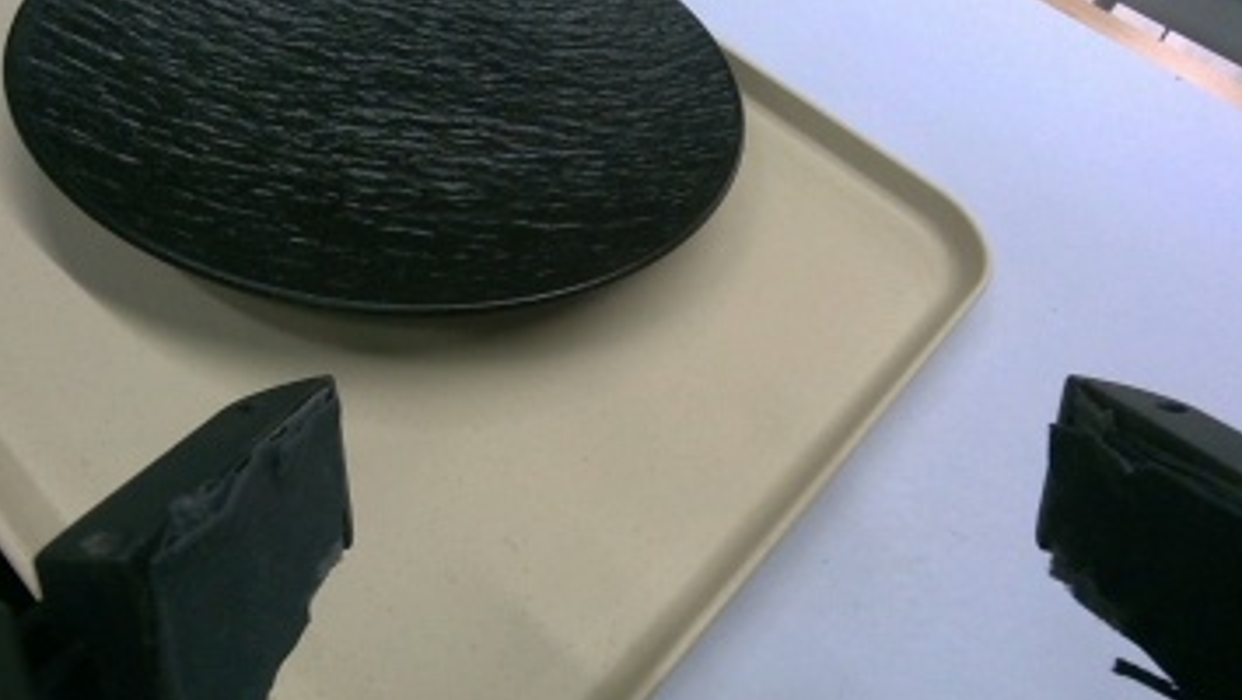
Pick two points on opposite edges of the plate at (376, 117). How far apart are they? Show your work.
Actual span: about 19.3 cm
Edges: (19, 129), (743, 129)
Span in pixels = 743 - 19 = 724 px
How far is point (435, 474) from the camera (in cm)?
17.6
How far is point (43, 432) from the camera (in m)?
0.163
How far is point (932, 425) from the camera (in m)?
0.217
